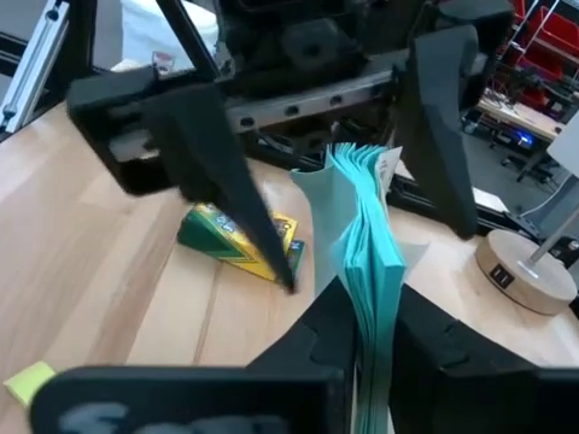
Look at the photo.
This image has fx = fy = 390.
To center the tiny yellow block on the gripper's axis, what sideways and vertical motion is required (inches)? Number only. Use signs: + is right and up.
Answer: [-7.2, -4.4]
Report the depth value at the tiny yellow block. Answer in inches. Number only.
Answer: 8.7
